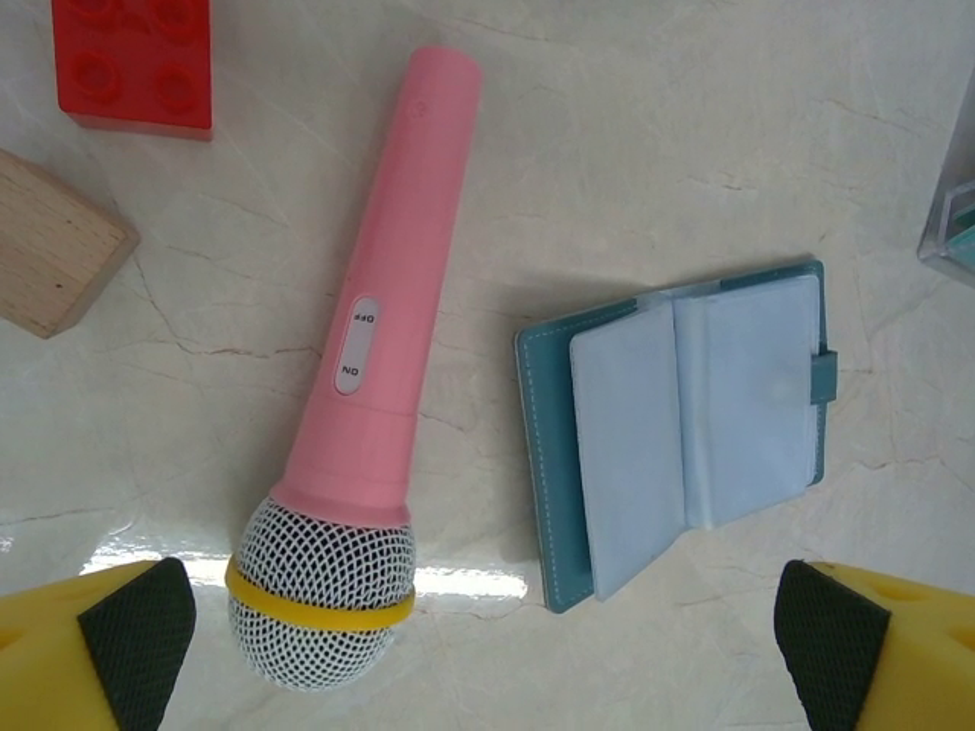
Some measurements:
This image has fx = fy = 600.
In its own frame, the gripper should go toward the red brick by 0.079 metres left and 0.076 metres up.
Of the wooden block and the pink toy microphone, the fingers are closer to the pink toy microphone.
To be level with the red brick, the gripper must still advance 0.085 metres.
